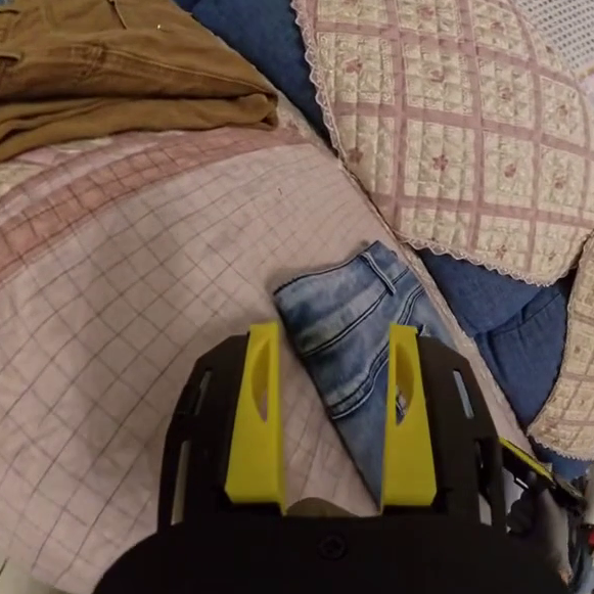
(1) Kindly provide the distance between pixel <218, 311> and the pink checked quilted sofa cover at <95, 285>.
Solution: approx 12.5 cm
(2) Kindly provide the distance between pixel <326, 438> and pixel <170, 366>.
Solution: approx 19.0 cm
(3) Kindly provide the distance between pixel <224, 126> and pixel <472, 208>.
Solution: approx 63.0 cm
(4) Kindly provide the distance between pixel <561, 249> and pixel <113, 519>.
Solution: approx 118.1 cm
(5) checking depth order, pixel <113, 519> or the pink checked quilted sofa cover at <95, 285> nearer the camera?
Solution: Pixel <113, 519>.
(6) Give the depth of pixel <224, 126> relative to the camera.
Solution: About 46.1 cm.
